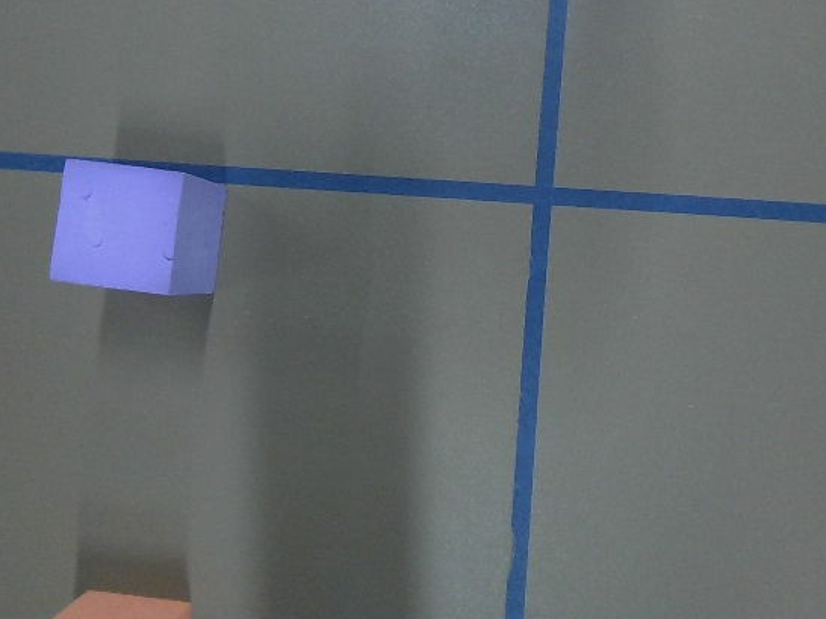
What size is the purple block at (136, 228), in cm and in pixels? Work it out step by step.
Actual size ≈ 8.0 cm
Opposite edges: (58, 219), (220, 239)
Apparent size = √((220 − 58)² + (239 − 219)²) = 163 px
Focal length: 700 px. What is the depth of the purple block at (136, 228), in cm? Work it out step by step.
Depth = focal length × actual size / apparent size = 700 × 8.0 / 163 = 34.4 cm
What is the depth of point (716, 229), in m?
0.379
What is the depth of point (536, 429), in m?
0.381
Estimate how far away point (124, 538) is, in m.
0.394
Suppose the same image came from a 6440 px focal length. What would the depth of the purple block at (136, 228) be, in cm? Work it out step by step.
Depth = focal length × actual size / apparent size = 6440 × 8.0 / 163 = 316.1 cm
